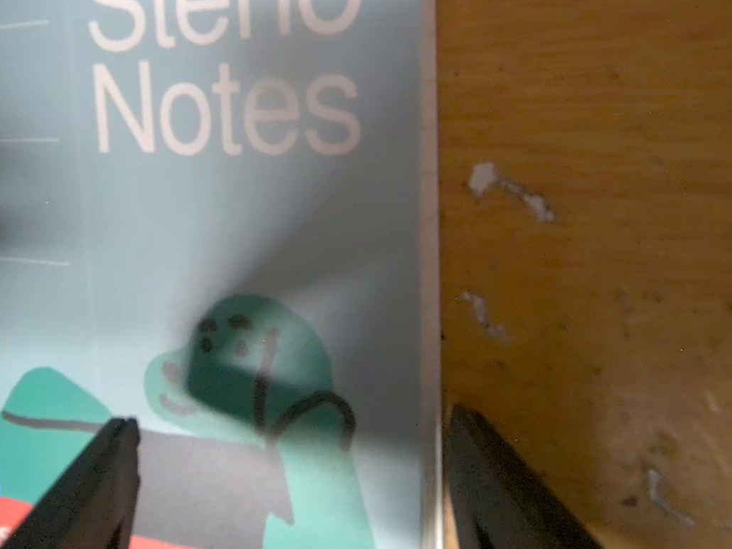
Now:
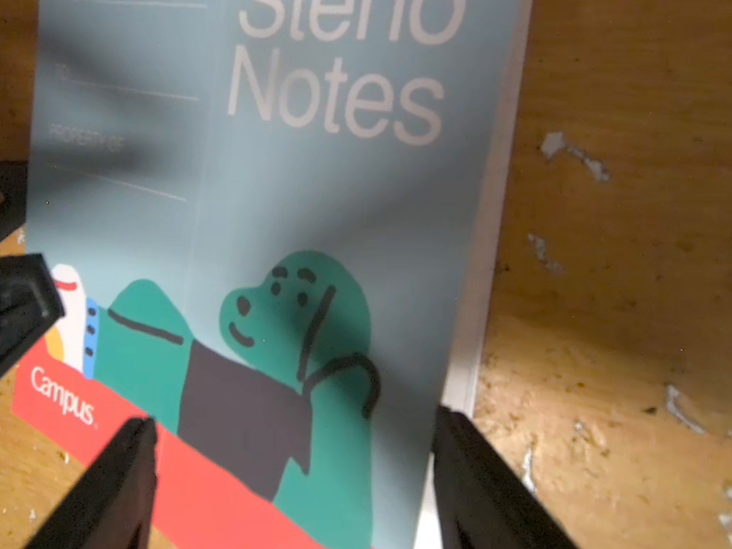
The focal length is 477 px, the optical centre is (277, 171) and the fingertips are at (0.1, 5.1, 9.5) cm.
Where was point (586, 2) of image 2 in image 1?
out of view
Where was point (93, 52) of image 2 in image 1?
out of view
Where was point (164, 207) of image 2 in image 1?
[45, 278]
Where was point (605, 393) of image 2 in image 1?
[574, 483]
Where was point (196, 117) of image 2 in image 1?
[62, 162]
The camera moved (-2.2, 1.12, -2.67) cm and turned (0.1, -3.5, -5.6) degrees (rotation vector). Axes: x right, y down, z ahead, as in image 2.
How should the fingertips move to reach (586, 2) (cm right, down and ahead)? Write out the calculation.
Same point in image 1: out of view, so can't triangulate
Depth by eye ≈ 10.7 cm
Right of the camera ≈ 6.9 cm
Down from the camera ≈ -3.5 cm
From the fingertips = (right, down, depth) − fingertips = (6.9, -3.5, 10.7) − (0.1, 5.1, 9.5) = (6.8, -8.6, 1.2) cm
Between the fingers? no
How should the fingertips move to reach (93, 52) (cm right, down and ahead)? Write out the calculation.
Same point in image 1: out of view, so can't triangulate
Depth by eye ≈ 15.1 cm
Right of the camera ≈ -5.9 cm
Down from the camera ≈ -3.5 cm
From the fingertips = (right, down, depth) − fingertips = (-5.9, -3.5, 15.1) − (0.1, 5.1, 9.5) = (-6.0, -8.6, 5.6) cm
Between the fingers? no
